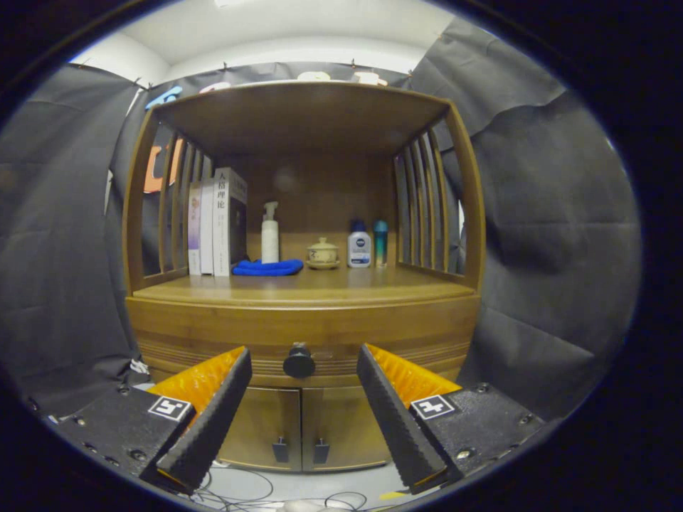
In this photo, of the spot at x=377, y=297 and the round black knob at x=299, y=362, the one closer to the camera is the round black knob at x=299, y=362.
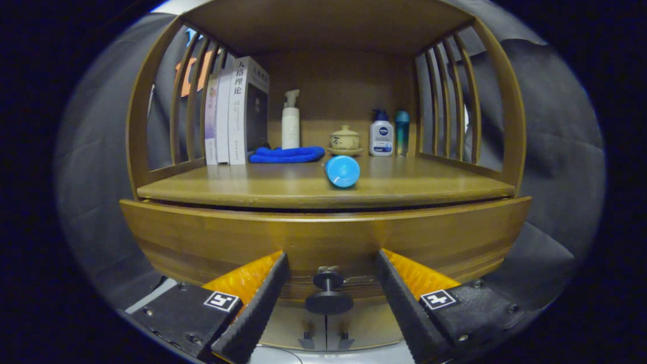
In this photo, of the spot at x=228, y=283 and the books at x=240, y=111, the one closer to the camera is the spot at x=228, y=283.
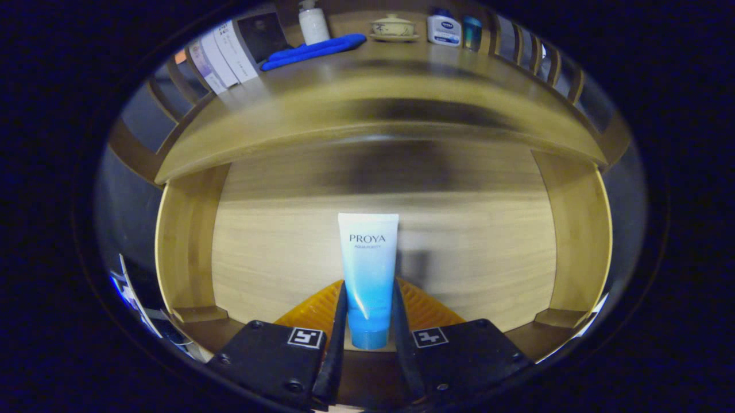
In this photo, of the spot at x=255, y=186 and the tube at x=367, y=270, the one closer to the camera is the tube at x=367, y=270.
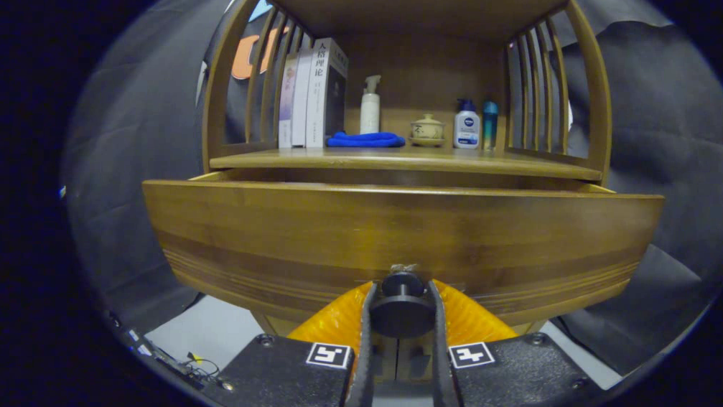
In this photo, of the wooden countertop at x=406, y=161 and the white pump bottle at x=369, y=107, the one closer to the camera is the wooden countertop.
